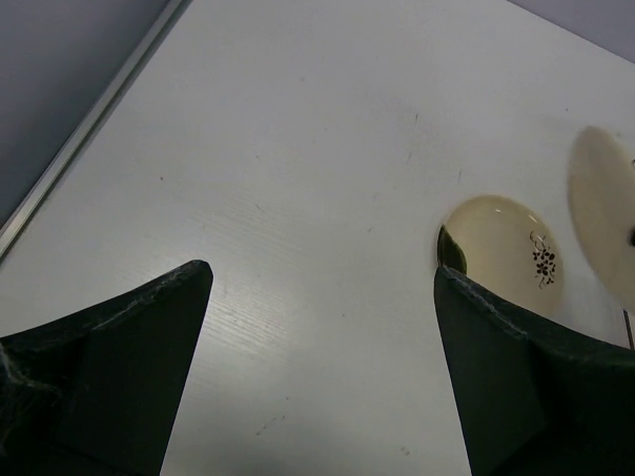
1. Given the gripper's current pointing direction, how far ahead of the fingertips is the held plate at <615, 219>? I need it in inches.
3.6 inches.
2. Which way should I jog the tool to line it up with the held plate at <615, 219>, left or right?
Right.
